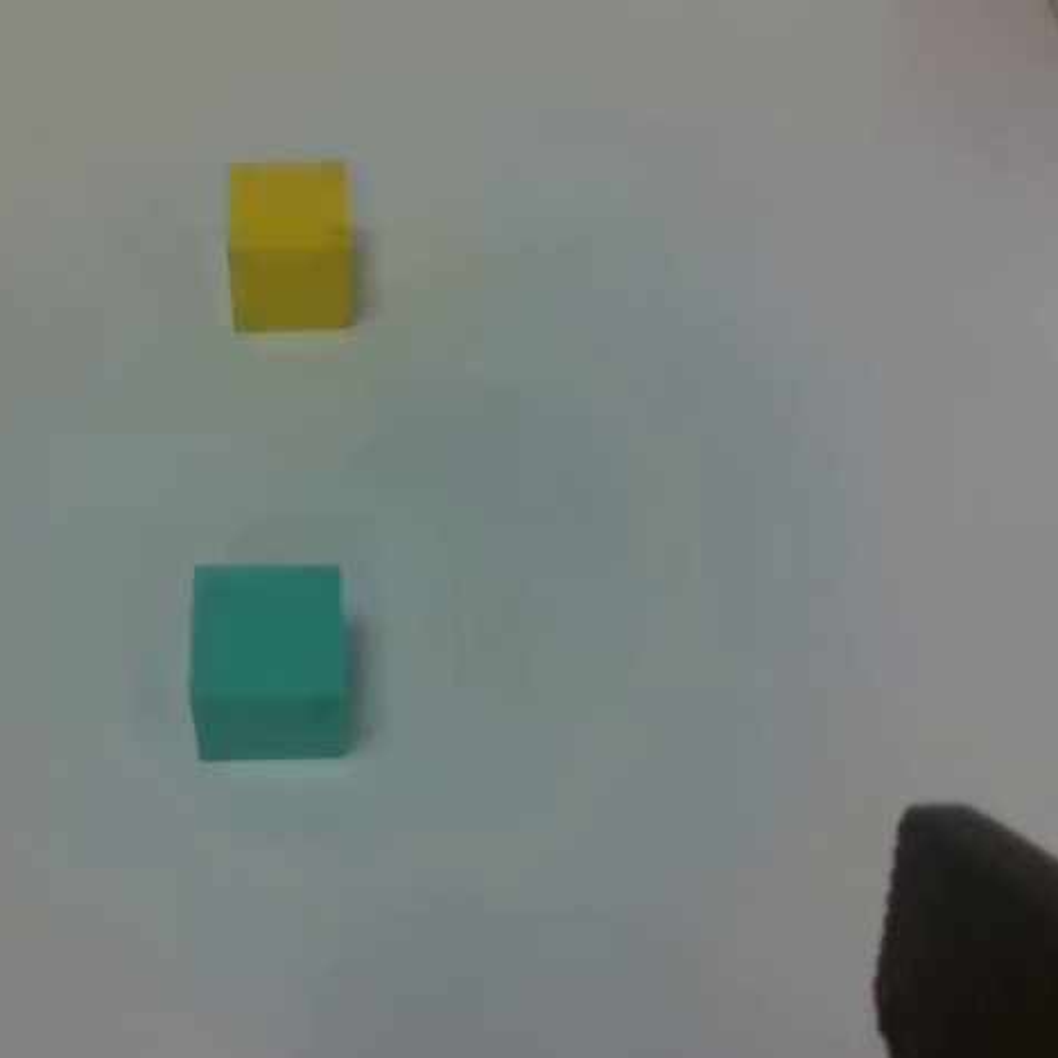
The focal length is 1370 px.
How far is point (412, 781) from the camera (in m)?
0.376
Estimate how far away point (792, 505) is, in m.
0.432
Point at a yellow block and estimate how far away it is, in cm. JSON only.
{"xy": [288, 243], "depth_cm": 44.5}
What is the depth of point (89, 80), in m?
0.549
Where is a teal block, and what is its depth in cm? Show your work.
Location: (270, 658)
Opposite edges: (272, 566), (272, 760)
Apparent size = 760 - 566 = 194 px
True size: about 5.3 cm
Depth = focal length * true size / apparent size = 1370 * 5.3 / 194 = 37.4 cm
